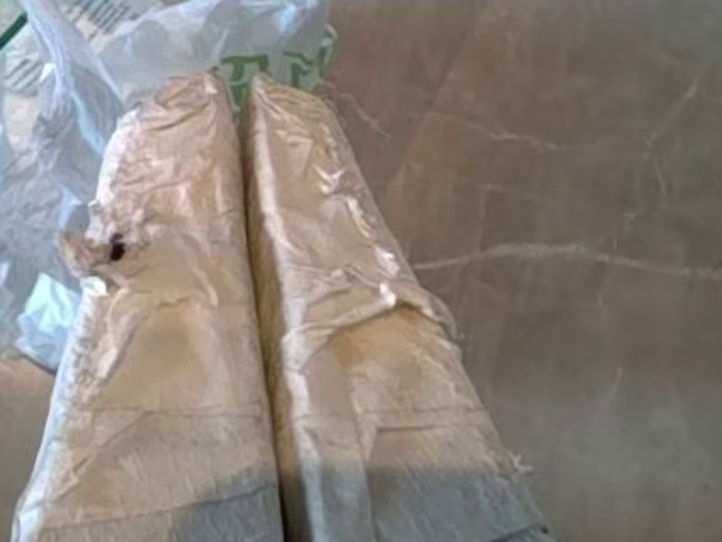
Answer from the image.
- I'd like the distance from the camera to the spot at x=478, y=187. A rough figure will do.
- 72 cm
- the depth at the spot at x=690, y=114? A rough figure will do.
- 76 cm
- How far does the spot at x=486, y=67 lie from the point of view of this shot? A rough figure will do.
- 74 cm
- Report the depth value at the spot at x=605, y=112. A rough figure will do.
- 75 cm
